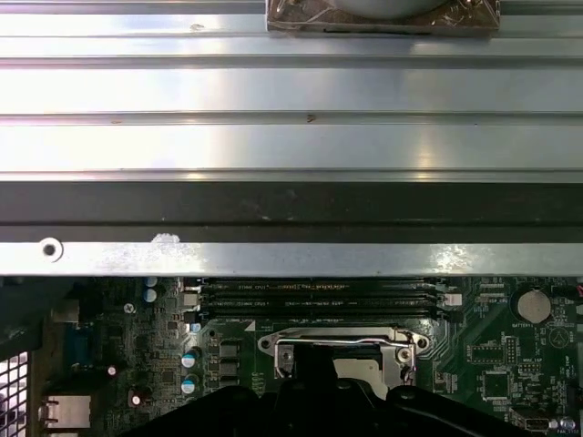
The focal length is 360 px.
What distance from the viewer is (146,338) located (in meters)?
0.22

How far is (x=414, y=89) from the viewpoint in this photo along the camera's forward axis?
253mm

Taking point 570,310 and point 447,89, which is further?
point 447,89

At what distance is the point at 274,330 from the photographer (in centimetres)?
21.6

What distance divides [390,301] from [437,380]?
0.182ft

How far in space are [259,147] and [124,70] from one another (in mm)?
110

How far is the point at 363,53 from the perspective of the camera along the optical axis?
25.2cm

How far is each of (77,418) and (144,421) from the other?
0.04 meters

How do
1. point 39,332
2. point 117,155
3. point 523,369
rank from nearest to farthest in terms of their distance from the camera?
1. point 39,332
2. point 523,369
3. point 117,155

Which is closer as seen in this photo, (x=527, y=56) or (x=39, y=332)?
(x=39, y=332)

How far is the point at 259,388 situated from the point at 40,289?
0.13 meters

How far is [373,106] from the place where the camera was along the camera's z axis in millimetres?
253

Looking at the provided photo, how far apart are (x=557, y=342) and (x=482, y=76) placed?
18.2cm

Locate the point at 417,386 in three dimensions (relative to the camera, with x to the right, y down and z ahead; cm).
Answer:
(7.7, 9.8, 21.5)

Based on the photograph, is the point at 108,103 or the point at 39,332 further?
the point at 108,103

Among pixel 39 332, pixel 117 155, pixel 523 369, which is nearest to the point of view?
pixel 39 332

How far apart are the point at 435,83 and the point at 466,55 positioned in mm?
30

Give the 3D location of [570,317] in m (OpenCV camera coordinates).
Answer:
(0.172, 0.058, 0.218)

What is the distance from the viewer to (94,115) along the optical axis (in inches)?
9.84

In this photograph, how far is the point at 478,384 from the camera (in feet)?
0.71

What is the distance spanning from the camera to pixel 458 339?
0.22m

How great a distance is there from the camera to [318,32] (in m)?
0.25

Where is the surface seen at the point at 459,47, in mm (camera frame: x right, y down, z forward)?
(120, -124, 253)
